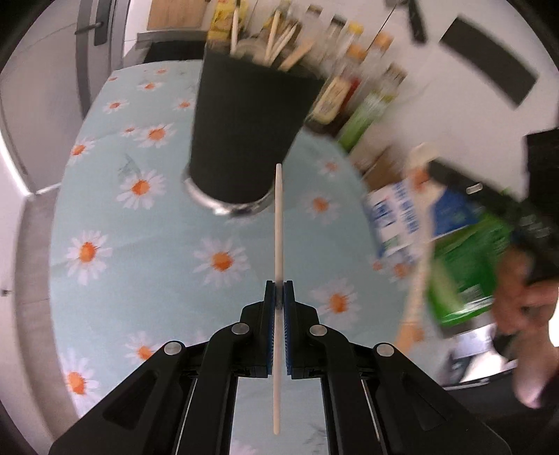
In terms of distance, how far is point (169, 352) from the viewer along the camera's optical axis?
6.1 cm

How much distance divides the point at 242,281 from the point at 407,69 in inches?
17.62

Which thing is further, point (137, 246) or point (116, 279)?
point (137, 246)

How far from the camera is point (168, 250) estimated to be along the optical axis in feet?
0.628

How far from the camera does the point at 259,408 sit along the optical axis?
14.6 cm

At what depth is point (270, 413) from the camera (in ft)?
0.477

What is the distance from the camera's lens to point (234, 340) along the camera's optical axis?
0.071 metres

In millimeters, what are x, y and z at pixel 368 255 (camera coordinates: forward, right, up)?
(279, 120, -29)

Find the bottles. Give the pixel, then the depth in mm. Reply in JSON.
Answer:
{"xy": [350, 88], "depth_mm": 316}

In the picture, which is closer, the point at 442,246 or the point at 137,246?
the point at 137,246

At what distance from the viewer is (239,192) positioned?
21.9 centimetres

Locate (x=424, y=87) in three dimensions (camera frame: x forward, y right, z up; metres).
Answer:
(0.250, 0.252, 0.257)

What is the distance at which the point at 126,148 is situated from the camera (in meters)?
0.228

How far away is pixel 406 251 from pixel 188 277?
0.315 meters

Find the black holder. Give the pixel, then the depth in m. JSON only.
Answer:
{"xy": [245, 130], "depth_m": 0.153}

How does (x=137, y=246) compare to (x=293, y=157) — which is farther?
(x=293, y=157)

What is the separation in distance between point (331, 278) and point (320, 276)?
1.4 centimetres

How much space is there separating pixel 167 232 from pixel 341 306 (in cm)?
20.5

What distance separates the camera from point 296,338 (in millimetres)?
77
